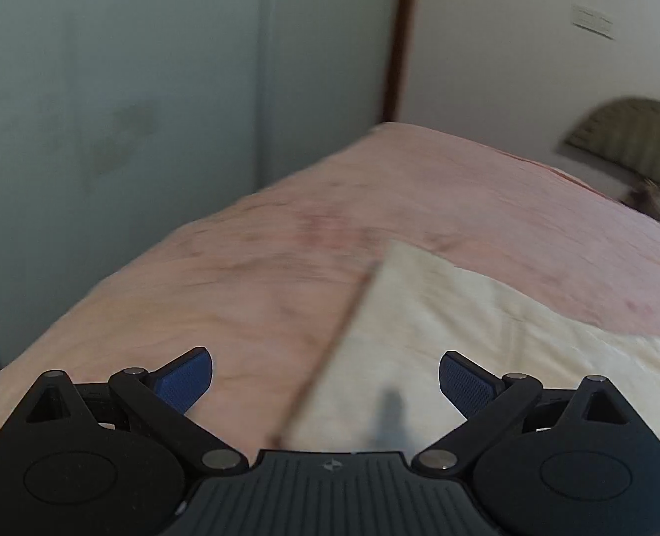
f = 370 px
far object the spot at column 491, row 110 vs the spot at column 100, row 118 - The spot at column 491, row 110
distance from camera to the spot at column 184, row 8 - 524 mm
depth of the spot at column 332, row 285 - 301 mm
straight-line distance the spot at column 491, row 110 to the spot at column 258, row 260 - 1427 mm
